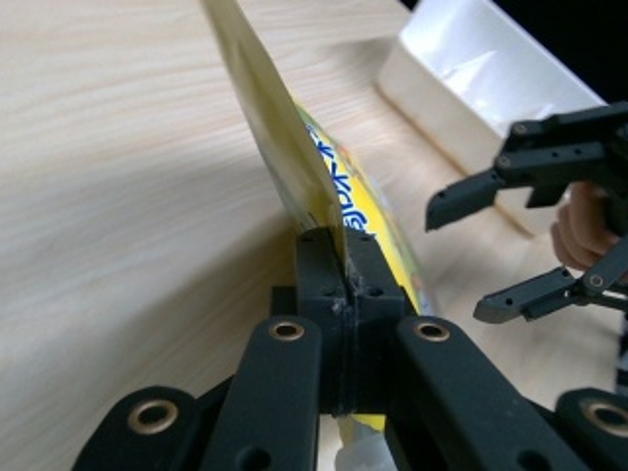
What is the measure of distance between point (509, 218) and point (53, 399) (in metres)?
0.38

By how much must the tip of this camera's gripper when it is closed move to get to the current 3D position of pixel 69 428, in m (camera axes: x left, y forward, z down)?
(0.091, 0.032, 0.062)

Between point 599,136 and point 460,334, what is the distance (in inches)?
8.29

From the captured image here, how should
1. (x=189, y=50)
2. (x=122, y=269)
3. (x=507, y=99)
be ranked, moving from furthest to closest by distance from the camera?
1. (x=507, y=99)
2. (x=189, y=50)
3. (x=122, y=269)

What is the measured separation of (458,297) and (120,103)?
24.7cm

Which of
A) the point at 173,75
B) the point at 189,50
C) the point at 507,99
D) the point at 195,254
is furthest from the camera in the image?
the point at 507,99

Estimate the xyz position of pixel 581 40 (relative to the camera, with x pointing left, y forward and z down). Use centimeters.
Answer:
(-35.8, 58.2, -26.1)

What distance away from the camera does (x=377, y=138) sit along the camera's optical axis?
0.36 m

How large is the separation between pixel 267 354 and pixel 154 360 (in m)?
0.12

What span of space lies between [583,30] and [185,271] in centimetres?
63.1

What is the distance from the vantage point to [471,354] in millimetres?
66

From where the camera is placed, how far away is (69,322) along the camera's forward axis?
16.3cm

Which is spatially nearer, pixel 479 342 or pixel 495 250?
pixel 479 342

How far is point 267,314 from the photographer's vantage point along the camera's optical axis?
0.693ft

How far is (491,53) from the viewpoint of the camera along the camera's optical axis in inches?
17.96

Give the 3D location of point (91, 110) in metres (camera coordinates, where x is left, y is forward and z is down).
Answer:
(0.122, 0.226, -0.068)

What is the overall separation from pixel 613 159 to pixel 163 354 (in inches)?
9.10

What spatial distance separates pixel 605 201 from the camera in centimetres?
25.1

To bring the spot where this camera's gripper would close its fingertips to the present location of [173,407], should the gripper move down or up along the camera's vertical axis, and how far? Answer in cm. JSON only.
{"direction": "down", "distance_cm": 1.7}

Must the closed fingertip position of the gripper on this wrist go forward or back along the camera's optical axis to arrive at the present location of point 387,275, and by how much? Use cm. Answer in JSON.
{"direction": "back", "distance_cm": 2.3}

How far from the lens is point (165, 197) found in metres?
0.22

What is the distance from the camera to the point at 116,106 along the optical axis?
236mm

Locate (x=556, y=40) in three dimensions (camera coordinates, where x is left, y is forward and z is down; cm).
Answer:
(-33.0, 59.3, -26.7)

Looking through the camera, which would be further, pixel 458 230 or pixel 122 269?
pixel 458 230

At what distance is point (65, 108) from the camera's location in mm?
218

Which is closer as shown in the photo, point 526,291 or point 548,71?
point 526,291

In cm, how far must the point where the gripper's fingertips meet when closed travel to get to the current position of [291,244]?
13.4
